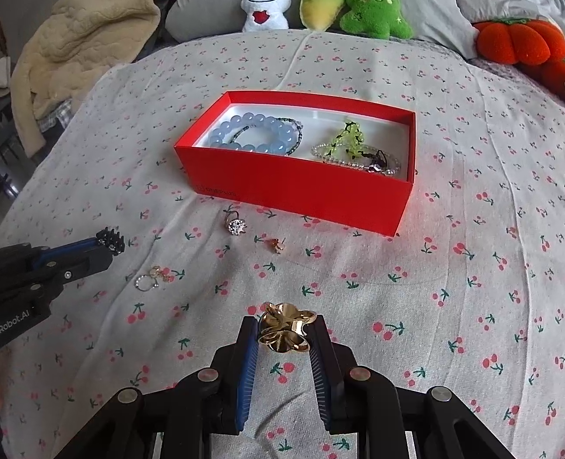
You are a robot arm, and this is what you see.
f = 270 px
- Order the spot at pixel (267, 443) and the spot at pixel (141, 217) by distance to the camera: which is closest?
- the spot at pixel (267, 443)
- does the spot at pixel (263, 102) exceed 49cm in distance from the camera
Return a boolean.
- false
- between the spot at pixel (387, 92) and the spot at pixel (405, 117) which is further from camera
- the spot at pixel (387, 92)
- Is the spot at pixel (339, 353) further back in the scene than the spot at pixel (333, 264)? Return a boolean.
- false
